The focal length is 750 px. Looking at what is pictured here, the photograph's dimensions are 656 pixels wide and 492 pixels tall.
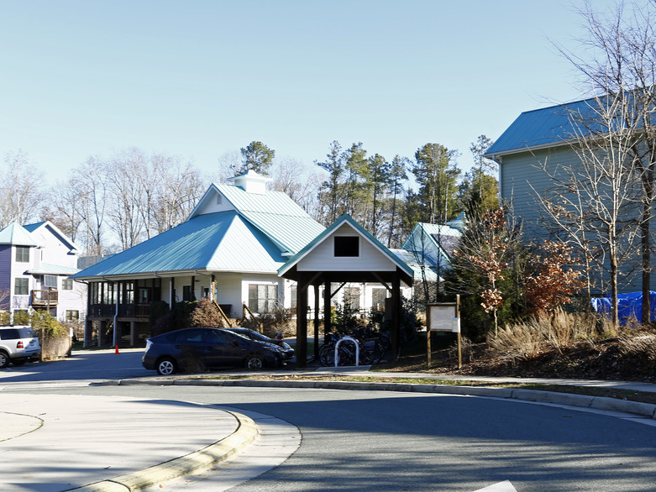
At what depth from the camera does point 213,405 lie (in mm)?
14207

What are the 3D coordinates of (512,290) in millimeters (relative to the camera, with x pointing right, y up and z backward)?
(5709, -1392, -22777)

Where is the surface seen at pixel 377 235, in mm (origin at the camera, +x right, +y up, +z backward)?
(4839, 1021, -72586)

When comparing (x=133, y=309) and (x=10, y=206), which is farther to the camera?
(x=10, y=206)

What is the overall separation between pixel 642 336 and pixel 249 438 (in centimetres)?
1050

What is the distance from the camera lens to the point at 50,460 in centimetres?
795

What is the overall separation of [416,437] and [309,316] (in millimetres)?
32314

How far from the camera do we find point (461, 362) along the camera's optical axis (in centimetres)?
2004

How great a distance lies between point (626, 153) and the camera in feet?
69.2

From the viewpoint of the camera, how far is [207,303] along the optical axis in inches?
1411

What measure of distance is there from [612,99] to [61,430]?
57.2ft

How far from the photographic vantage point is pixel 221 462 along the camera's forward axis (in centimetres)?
844

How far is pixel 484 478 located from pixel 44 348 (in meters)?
31.0

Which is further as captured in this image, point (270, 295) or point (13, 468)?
point (270, 295)

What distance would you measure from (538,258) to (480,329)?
3.67 meters

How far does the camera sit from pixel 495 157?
1283 inches

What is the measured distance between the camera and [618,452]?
8.08 m

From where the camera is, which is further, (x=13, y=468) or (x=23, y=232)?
(x=23, y=232)

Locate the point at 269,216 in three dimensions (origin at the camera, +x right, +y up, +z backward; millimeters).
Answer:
(-3494, 1791, -45194)

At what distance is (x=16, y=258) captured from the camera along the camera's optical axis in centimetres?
6336

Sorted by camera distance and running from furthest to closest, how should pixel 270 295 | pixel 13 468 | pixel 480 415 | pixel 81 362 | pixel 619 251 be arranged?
pixel 270 295 → pixel 81 362 → pixel 619 251 → pixel 480 415 → pixel 13 468

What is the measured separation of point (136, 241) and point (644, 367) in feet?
209

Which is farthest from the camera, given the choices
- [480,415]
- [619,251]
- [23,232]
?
[23,232]
